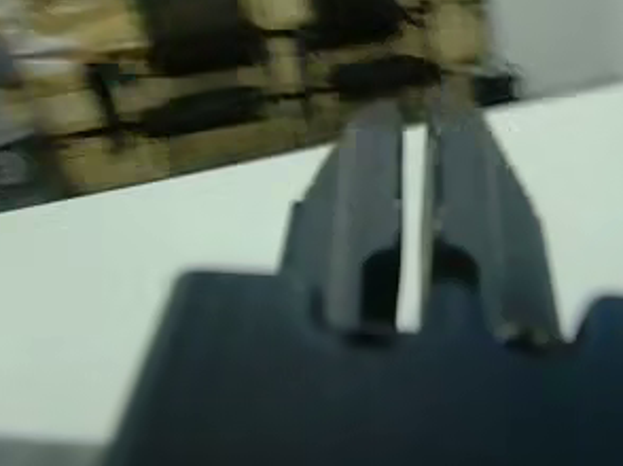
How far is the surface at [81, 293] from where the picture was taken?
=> Its depth is about 0.45 m.
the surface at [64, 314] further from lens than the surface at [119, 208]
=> No.
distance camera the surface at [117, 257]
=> Somewhere near 0.49 m.
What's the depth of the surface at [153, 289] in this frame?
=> The camera is 0.44 m from the surface at [153, 289].
